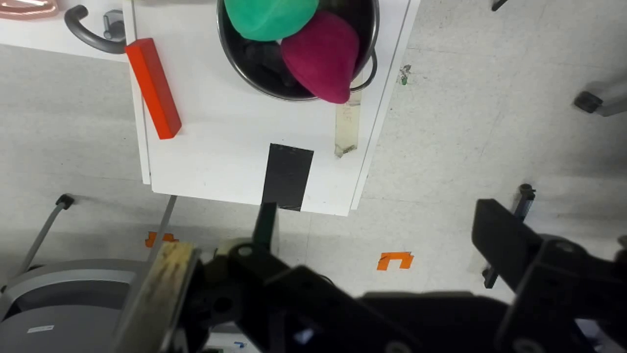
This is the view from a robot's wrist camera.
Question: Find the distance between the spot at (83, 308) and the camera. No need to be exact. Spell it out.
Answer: Ninety-nine centimetres

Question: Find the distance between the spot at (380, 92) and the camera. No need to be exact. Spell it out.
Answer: Thirty-five centimetres

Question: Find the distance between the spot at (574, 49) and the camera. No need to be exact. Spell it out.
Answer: One hundred eleven centimetres

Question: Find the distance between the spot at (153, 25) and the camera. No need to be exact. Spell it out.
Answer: Thirty-two centimetres

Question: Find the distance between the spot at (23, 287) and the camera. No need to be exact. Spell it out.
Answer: One hundred seven centimetres

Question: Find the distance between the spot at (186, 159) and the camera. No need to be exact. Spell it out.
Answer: Forty centimetres

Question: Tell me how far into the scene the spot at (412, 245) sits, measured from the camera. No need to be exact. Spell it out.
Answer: One hundred fifty-six centimetres

